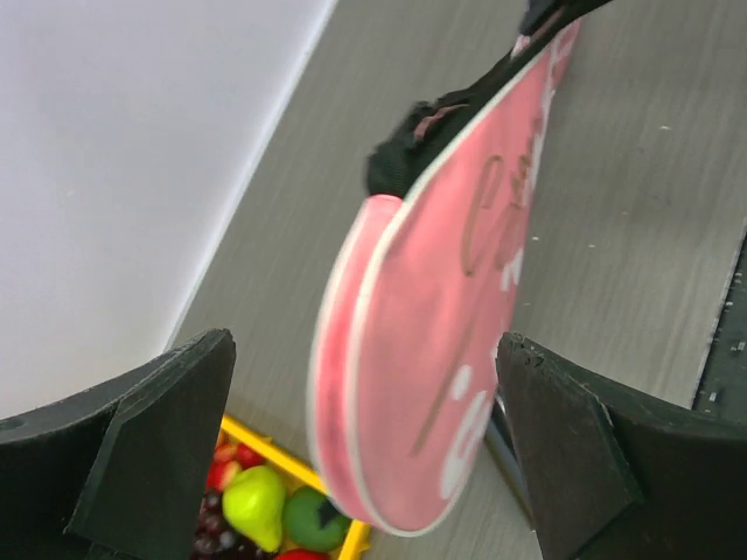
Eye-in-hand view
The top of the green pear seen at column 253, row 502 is 95 millimeters above the tabletop.
